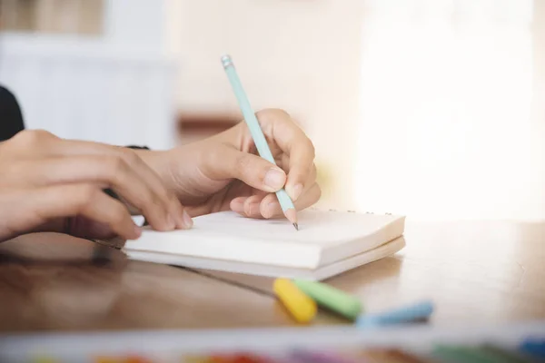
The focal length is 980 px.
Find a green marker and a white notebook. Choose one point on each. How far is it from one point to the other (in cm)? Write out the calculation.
Green marker: at (331, 298), depth ≈ 57.1 cm
White notebook: at (276, 244), depth ≈ 65.8 cm
Difference across the image ≈ 4.1 cm
Depth difference = 65.8 − 57.1 = 8.7 cm
Distance = √(difference across the image² + depth difference²) = √(4.1² + 8.7²) = 9.6 cm
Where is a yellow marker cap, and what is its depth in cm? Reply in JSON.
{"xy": [295, 300], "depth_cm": 56.9}
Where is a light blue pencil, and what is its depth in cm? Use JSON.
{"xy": [258, 135], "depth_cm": 84.6}
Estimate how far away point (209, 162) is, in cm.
87.9
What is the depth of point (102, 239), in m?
0.811
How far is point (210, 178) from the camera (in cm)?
90.0
